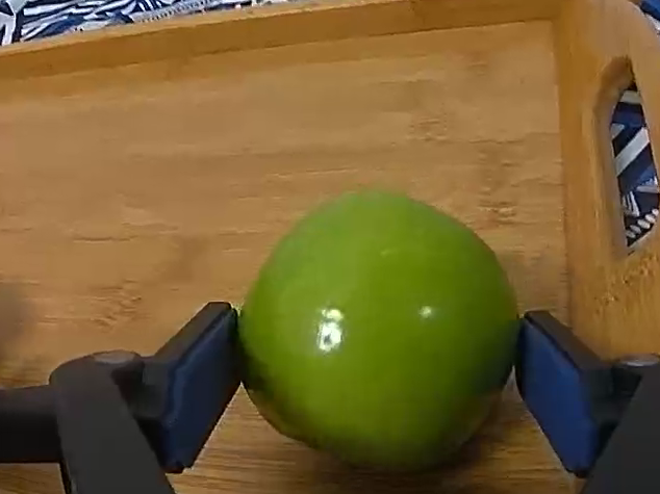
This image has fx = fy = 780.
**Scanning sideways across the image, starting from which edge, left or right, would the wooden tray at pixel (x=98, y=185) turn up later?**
Right.

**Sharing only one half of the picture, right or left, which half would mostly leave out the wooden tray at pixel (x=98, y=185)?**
Right.

